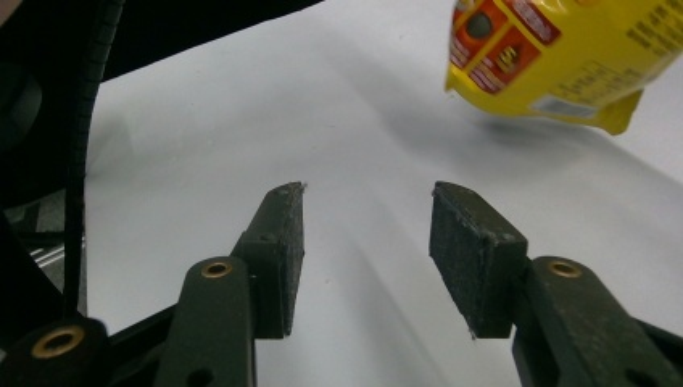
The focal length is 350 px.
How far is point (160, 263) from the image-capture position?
181mm

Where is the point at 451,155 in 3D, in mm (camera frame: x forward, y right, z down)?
(195, 62, -22)

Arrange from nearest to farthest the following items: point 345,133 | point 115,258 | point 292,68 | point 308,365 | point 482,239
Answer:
point 482,239 < point 308,365 < point 115,258 < point 345,133 < point 292,68

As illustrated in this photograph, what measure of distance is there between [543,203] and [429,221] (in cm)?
5.4

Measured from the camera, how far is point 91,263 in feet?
0.619

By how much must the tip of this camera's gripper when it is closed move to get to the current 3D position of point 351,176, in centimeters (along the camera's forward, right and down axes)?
(8.6, -0.2, -1.8)

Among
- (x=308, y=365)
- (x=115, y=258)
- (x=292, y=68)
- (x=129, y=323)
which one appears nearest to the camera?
(x=308, y=365)

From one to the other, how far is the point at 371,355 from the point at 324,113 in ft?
0.524

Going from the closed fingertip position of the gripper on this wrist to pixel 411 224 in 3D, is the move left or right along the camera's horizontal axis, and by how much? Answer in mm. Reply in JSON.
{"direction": "right", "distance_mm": 26}

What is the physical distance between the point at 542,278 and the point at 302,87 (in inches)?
9.10

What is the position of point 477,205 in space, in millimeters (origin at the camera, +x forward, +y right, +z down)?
(88, 35, 3)

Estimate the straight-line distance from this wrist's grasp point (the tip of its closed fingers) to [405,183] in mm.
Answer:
82

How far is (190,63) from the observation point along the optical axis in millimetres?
318

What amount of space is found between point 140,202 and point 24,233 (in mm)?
1222

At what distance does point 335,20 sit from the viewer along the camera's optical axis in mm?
334

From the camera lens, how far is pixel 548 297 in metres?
0.063

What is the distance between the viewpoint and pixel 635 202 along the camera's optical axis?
0.156 m

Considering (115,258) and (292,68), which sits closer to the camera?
(115,258)

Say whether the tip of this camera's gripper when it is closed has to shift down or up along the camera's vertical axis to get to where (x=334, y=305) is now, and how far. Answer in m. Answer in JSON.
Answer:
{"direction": "down", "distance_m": 0.040}

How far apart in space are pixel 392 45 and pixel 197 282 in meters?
0.267

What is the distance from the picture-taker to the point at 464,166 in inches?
7.41

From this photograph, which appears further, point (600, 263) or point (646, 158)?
point (646, 158)

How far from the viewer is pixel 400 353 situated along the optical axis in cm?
13.3

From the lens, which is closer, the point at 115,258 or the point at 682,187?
the point at 682,187

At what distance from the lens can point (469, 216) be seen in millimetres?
82

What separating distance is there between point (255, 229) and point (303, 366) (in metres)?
0.082

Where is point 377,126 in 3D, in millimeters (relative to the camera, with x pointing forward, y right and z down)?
(223, 24, -43)
